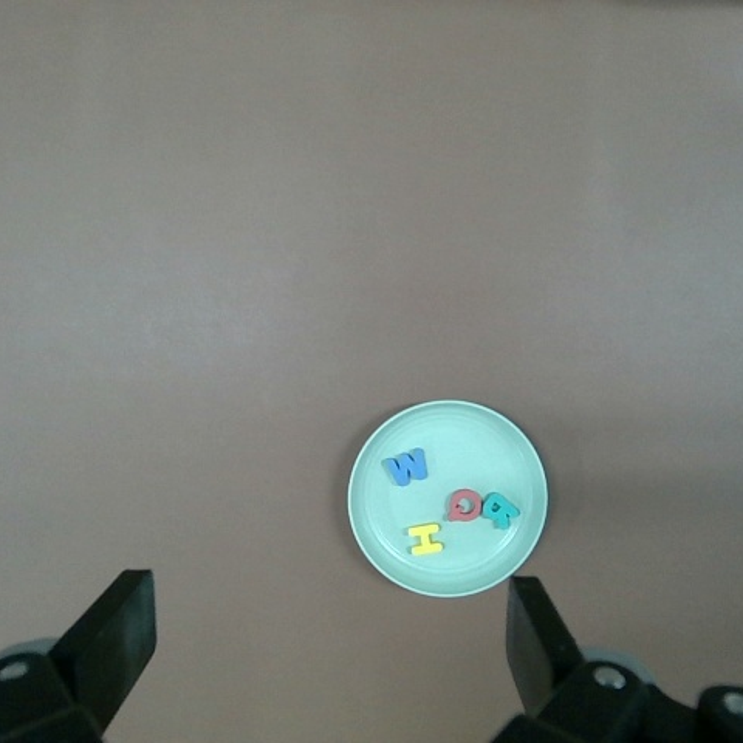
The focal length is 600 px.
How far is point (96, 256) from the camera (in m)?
0.616
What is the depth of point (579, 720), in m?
0.092
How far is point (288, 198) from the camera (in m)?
0.614
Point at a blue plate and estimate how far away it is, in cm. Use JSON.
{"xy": [446, 542], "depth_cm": 62.1}
